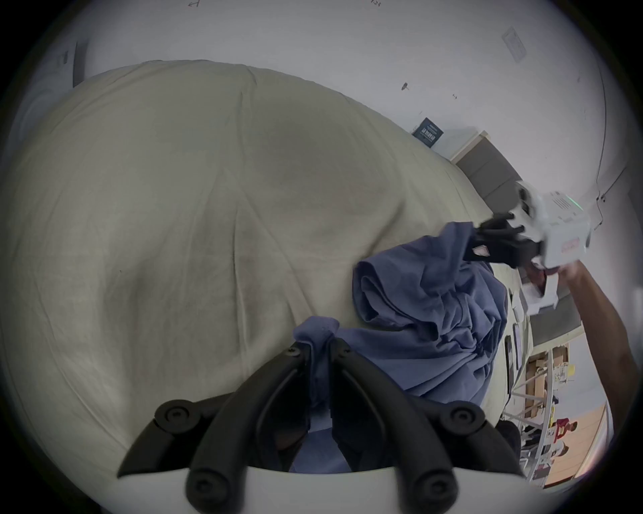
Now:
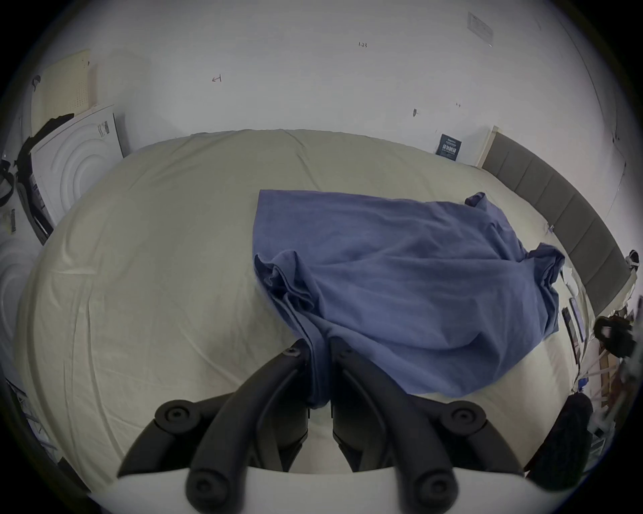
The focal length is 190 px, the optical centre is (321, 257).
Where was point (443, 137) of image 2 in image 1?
[426, 120]
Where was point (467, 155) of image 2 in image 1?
[445, 147]
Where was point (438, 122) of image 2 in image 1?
[426, 105]
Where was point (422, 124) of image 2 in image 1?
[407, 101]
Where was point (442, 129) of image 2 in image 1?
[428, 112]
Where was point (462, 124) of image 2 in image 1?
[451, 117]
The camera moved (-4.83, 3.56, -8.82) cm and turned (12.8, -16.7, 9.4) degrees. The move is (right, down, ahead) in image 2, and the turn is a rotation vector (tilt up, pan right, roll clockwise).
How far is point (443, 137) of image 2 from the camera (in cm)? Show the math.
Match in image 1: (426, 120)
Lens distortion: too large to triangulate
Depth by eye ~ 82.2 cm
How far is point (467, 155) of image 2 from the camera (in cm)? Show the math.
Match in image 1: (445, 147)
Lens distortion: too large to triangulate
Depth by eye ~ 89.3 cm
